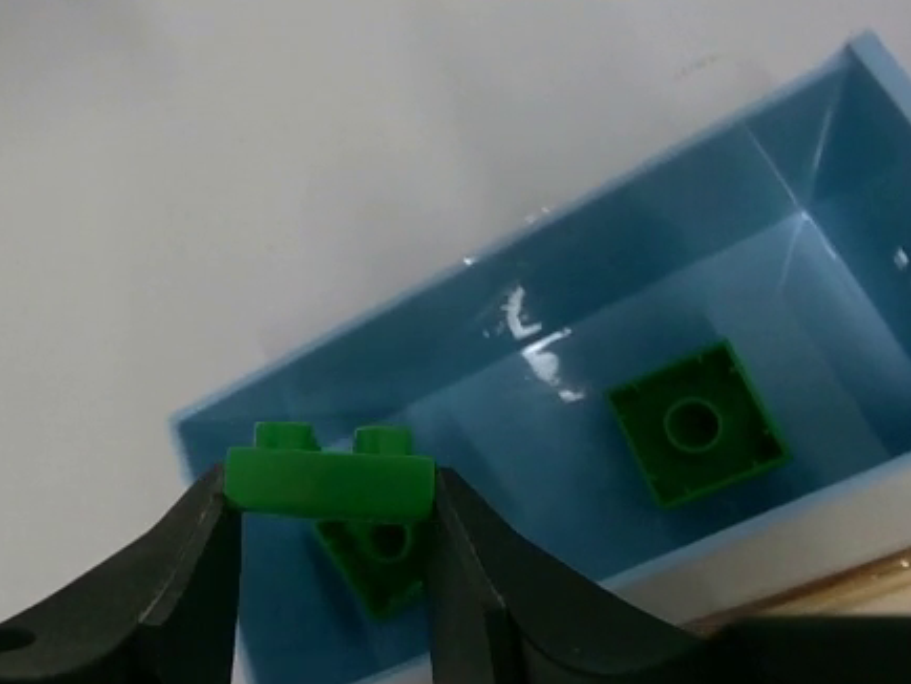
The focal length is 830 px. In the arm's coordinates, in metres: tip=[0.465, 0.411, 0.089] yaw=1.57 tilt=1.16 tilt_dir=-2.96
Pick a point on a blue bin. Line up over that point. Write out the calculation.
Blue bin: pixel (823, 229)
Going straight down, the gripper lands at: (331, 484)
Gap right in the image ≈ 0.101 m
Gap up in the image ≈ 0.071 m
Image right, in the arm's axes = (cos(yaw), sin(yaw)) = (cos(1.57), sin(1.57)) = (0.001, 1.000)
Image up, in the arm's axes = (-sin(yaw), cos(yaw)) = (-1.000, 0.001)
Move = gap right · image right + gap up · image up = 0.101 · (0.001, 1.000) + 0.071 · (-1.000, 0.001) = (-0.071, 0.101) m
New position = tip + move = (0.465, 0.411) + (-0.071, 0.101) = (0.394, 0.512) m
Length of the move = √((-0.071)² + 0.101²) = 0.123 m
Lined up already (within 0.02 m)? 0.123 ≥ 0.02, so no
